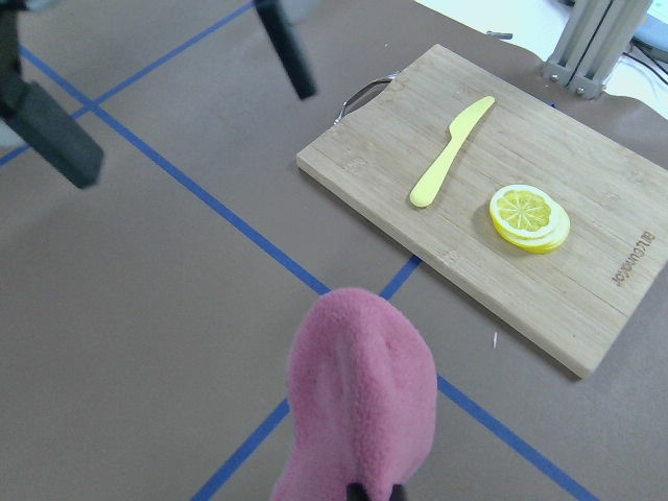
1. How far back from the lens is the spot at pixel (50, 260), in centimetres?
Roughly 44.2 centimeters.
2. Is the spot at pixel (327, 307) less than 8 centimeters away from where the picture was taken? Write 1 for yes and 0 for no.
0
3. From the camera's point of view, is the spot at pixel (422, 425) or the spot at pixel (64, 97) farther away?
The farther one is the spot at pixel (64, 97).
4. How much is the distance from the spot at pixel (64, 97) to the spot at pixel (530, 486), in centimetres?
~60.3 centimeters
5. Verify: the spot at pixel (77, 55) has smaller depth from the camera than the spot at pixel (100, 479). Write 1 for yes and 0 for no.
0
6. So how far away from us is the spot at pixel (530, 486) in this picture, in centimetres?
34.8 centimeters, roughly.
